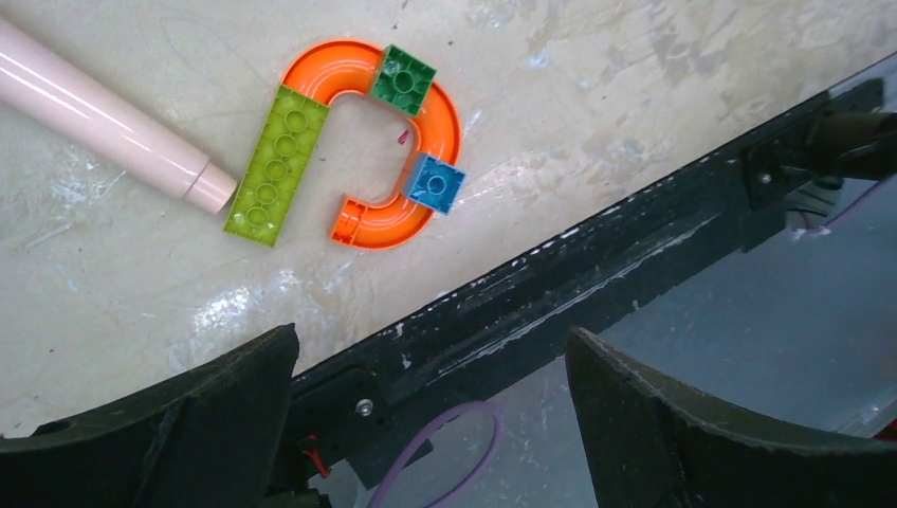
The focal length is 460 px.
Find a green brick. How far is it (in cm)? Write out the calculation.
Position in the image: (297, 115)
Edge pixels: (247, 237), (304, 96)
Span in the image = √((304 − 247)² + (237 − 96)²) = 152 px
True span ≈ 9.4 cm
Distance from the camera = focal length × true span / span in the image = 460 × 9.4 / 152 = 28.4 cm
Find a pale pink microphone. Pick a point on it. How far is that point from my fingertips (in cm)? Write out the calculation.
Where the fingertips would meet: at (430, 332), depth ≈ 14.8 cm
Pale pink microphone: at (48, 89), depth ≈ 22.1 cm
Forward = object depth − fingertip depth = 22.1 − 14.8 = 7.3 cm
Right of the fingertips ≈ -19.2 cm
Down from the fingertips ≈ -10.7 cm
Distance = √(forward² + right² + down²) = √(7.3² + (-19.2)² + (-10.7)²) = 23.2 cm
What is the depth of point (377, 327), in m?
0.359
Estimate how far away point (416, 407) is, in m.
0.386
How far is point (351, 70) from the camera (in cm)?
28.7
